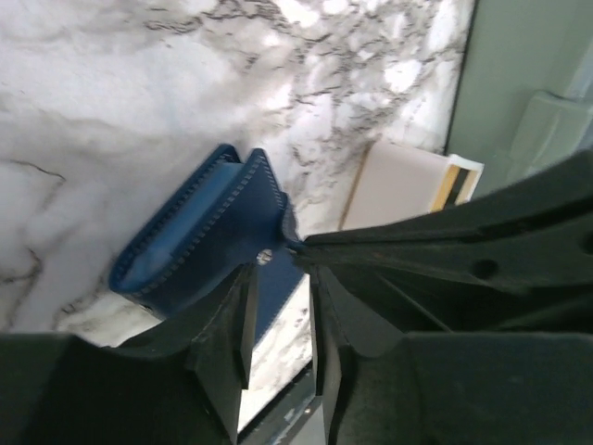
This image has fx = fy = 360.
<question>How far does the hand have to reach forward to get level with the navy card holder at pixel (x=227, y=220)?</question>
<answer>0.014 m.</answer>
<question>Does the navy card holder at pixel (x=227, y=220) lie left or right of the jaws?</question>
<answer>Left.</answer>
